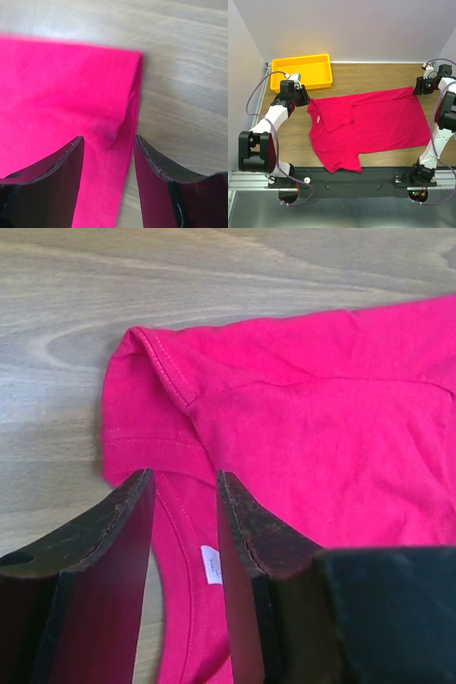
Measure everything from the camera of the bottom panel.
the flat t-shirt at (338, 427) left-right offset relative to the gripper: 9.9 centimetres right
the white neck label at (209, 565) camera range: 26.4 centimetres
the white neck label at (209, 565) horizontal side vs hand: Right
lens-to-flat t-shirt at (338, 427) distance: 28.5 centimetres
